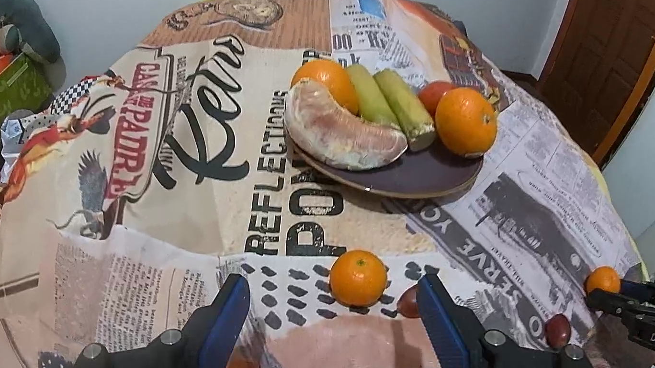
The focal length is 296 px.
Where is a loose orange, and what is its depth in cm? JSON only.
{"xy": [357, 278], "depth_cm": 15.9}
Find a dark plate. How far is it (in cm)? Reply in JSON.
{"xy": [410, 180], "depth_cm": 23.6}
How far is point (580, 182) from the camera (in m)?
0.28
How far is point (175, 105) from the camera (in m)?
0.28
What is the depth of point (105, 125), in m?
0.23
